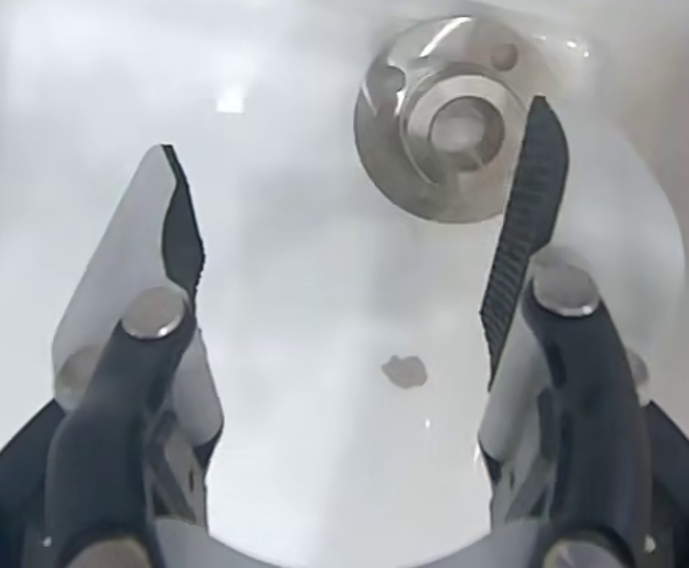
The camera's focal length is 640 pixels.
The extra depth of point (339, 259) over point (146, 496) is 130 mm.
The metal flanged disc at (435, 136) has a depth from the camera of 178 mm.
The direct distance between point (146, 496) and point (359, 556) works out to 192 mm.
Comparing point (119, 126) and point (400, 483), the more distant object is point (400, 483).
